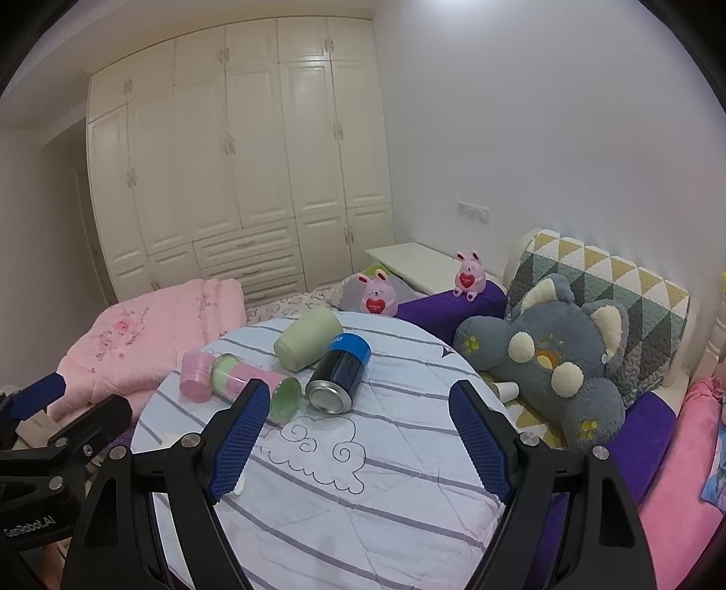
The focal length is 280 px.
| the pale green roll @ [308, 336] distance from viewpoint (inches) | 17.5 |
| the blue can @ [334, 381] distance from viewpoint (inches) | 13.4 |
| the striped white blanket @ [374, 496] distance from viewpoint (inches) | 9.7 |
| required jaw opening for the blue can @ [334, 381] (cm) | 5.9 |
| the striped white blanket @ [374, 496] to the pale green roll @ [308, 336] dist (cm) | 26.7 |
